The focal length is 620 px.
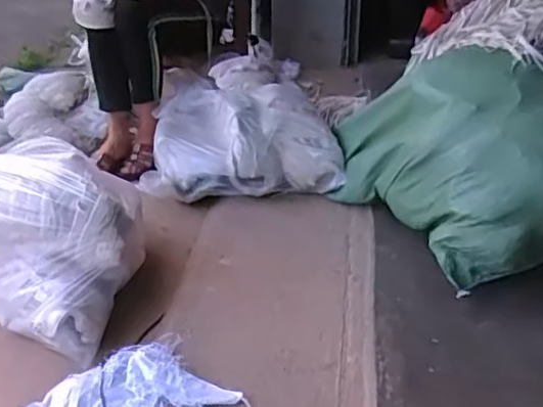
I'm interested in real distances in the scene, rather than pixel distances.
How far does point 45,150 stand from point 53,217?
0.23 metres

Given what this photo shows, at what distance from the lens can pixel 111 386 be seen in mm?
1071

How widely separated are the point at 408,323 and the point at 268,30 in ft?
5.44

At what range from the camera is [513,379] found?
1057 millimetres

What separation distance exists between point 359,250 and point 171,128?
2.253ft

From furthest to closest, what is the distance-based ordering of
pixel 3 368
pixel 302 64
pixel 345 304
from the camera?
pixel 302 64, pixel 345 304, pixel 3 368

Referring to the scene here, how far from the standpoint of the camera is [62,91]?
210.1 centimetres

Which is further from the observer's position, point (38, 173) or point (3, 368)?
point (38, 173)

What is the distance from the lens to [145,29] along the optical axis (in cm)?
173.0

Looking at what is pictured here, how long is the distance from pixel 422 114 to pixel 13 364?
95.2cm

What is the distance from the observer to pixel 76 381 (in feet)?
3.58

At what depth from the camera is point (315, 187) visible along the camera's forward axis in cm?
162.6

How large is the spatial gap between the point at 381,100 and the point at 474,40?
0.779 feet

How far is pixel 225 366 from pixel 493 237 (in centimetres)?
55.7

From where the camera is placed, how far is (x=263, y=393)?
1.07 m

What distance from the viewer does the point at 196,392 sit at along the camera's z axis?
1.06 m

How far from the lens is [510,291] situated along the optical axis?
1233mm

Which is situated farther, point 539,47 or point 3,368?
point 539,47

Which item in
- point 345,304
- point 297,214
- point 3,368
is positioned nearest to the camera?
point 3,368

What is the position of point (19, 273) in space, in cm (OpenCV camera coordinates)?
(-49.9, 13.9, 121.3)

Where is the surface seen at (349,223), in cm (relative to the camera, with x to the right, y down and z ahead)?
(19.1, 4.9, 154.6)

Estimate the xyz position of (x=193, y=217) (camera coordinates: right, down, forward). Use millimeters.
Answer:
(-208, 37, 1657)

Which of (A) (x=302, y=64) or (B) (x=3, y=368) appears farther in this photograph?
(A) (x=302, y=64)
